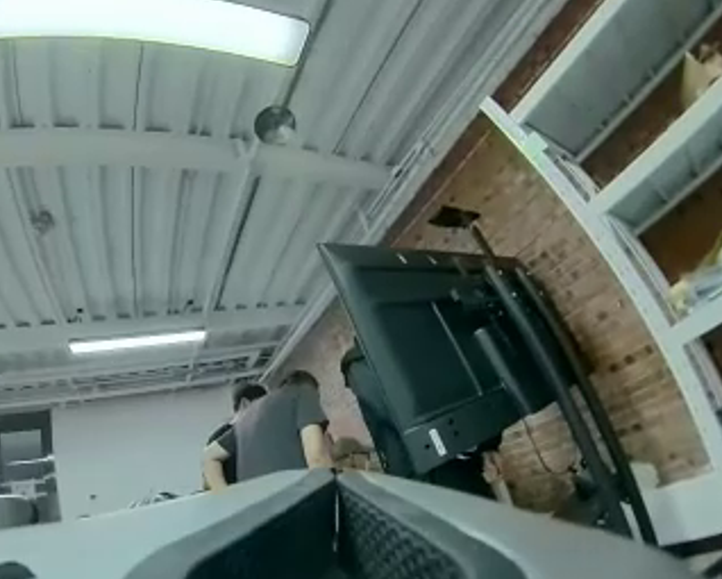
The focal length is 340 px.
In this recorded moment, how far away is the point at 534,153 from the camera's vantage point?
3.380 ft

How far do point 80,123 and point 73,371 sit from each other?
301.6 centimetres

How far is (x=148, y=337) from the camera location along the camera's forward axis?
2.62 metres

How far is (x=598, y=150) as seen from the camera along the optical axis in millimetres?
1363

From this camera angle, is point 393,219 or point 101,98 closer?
point 101,98

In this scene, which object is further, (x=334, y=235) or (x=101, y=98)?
(x=334, y=235)

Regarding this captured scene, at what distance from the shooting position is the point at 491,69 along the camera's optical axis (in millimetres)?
1656

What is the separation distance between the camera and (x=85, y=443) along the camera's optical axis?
10.969 feet

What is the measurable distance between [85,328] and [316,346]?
2.33 metres

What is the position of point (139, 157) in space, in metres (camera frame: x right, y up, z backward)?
(-1.136, 0.702, -1.524)

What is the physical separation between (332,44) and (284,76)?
307mm

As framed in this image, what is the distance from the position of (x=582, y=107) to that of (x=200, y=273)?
2.85m

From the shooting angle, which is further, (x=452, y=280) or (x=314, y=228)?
(x=314, y=228)

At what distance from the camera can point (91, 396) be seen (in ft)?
11.12

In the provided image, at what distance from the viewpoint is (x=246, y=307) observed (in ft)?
11.82

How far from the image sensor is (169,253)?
94.74 inches

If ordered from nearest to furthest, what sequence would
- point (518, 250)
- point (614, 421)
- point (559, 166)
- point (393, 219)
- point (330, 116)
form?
point (614, 421)
point (559, 166)
point (518, 250)
point (330, 116)
point (393, 219)

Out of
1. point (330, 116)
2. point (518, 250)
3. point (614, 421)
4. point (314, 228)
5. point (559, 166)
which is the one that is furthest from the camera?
point (314, 228)

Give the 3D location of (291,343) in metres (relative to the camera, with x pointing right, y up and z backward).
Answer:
(-0.792, -0.624, -3.833)

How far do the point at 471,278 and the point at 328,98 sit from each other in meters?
1.40

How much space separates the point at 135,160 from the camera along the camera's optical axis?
59.83 inches

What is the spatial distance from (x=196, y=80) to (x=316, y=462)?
1.85 meters

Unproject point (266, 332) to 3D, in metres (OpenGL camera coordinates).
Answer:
(-1.219, -0.556, -4.300)
